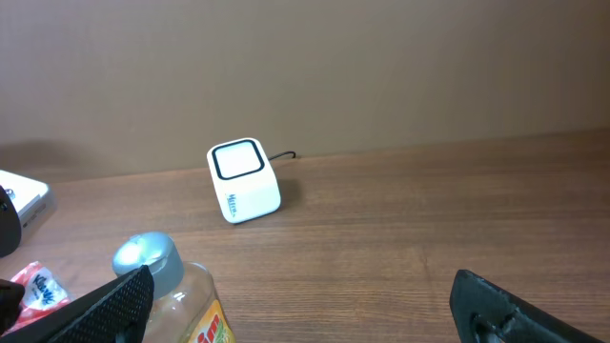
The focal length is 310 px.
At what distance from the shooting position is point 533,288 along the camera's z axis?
11.28 inches

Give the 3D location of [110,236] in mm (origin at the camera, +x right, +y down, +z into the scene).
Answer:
(-301, 103, 480)

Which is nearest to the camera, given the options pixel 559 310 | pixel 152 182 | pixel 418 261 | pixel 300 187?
pixel 559 310

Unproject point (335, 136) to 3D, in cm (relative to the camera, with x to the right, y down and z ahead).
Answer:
(6.7, -6.7, 60.8)

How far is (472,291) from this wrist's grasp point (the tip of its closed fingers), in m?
0.048

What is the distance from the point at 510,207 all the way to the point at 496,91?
9.56 inches

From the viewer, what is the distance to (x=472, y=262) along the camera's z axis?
32.5 centimetres

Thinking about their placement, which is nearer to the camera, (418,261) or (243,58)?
(418,261)

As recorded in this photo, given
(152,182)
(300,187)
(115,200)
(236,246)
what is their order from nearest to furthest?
(236,246) → (300,187) → (115,200) → (152,182)

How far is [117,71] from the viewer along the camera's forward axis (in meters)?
0.594

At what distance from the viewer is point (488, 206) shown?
403 mm

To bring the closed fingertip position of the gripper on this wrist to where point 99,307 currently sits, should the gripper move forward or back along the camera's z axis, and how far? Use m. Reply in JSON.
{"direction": "back", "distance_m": 0.025}

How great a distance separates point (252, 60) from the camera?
0.557m

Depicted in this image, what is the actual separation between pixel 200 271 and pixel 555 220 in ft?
1.312

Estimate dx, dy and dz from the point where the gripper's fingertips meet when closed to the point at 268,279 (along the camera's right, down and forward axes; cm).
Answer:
(-3.8, 8.9, 25.5)

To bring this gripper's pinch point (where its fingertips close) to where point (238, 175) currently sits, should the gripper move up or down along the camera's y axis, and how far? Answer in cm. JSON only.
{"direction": "up", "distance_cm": 2.7}

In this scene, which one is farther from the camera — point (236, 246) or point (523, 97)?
point (523, 97)

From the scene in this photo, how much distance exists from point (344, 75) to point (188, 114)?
0.318 m

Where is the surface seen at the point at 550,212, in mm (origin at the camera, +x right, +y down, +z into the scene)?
(304, 52, 374)

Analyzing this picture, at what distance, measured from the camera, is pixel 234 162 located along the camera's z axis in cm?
48.3

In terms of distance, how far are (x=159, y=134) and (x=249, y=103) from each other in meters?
0.213

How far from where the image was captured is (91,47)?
0.578 metres

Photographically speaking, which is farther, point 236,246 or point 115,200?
point 115,200

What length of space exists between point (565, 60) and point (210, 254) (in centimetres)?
63.0

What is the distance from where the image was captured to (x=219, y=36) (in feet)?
1.785

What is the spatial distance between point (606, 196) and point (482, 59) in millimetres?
266

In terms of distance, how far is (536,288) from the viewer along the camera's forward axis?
286 millimetres
